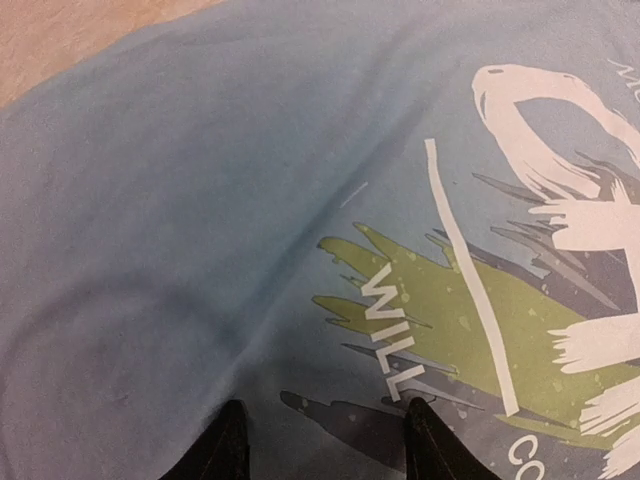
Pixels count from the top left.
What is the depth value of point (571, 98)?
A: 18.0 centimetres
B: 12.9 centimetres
B
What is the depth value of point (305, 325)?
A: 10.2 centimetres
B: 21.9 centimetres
A
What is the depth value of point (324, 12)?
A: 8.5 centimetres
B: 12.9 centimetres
B
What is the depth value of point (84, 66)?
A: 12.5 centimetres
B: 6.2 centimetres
A
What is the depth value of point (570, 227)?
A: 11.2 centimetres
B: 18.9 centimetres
A
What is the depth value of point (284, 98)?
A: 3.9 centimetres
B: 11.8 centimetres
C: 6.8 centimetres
B
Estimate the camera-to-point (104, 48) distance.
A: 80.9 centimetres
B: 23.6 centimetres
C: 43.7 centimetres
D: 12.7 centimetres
D
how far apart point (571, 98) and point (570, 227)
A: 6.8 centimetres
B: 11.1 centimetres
A
